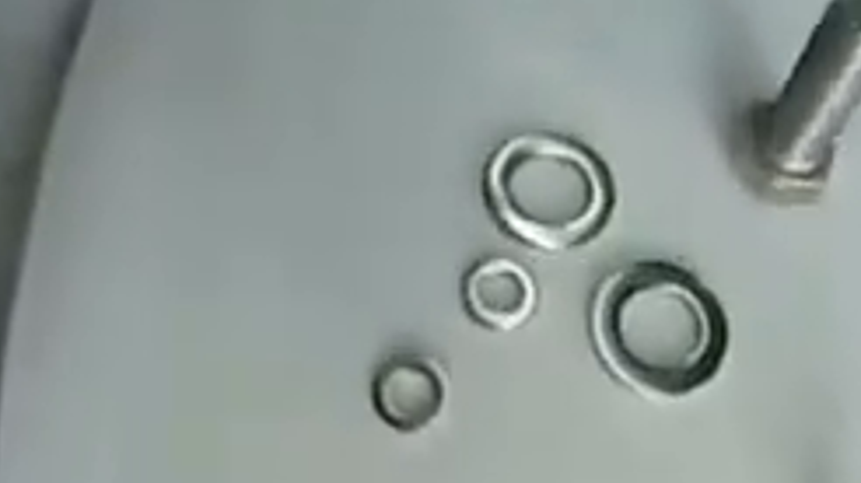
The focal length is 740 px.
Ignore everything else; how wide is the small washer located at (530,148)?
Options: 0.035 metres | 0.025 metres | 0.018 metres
0.035 metres
